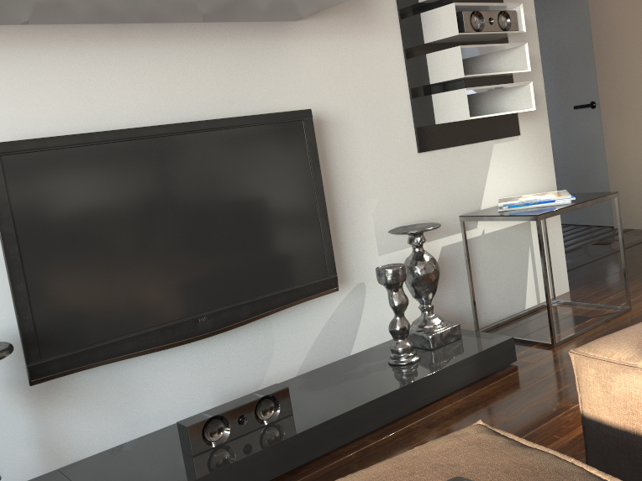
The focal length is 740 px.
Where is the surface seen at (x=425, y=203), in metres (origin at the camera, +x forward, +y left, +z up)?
(3.26, -0.47, 0.16)

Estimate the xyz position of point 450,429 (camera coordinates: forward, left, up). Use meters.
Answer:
(2.41, -0.42, -0.62)

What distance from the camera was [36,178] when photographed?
87.0 inches

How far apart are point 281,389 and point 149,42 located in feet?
4.05

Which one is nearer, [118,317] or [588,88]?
[118,317]

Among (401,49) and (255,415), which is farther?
(401,49)

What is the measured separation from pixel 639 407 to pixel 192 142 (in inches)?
62.5

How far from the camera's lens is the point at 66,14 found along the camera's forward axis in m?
2.24

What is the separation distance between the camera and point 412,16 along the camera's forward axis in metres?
3.18

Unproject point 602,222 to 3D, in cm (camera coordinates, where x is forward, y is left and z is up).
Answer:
(568, -223, 14)

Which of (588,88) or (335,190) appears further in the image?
(588,88)

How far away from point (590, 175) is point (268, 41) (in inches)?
147

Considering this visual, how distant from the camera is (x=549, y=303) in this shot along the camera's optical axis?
2.99 metres

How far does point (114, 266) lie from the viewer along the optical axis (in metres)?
2.35

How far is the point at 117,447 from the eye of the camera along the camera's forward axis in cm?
249

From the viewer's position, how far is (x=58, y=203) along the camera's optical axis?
88.5 inches

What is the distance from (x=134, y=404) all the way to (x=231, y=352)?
376 mm

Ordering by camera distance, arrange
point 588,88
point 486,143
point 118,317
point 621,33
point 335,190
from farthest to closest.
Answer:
point 588,88 > point 621,33 > point 486,143 > point 335,190 > point 118,317

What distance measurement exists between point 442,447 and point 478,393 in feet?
4.45

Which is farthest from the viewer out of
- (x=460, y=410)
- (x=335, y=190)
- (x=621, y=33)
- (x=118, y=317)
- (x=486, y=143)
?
(x=621, y=33)

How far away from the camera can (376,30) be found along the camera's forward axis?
308cm

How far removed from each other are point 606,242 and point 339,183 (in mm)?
2812

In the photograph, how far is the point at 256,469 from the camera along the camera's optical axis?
2.24 meters
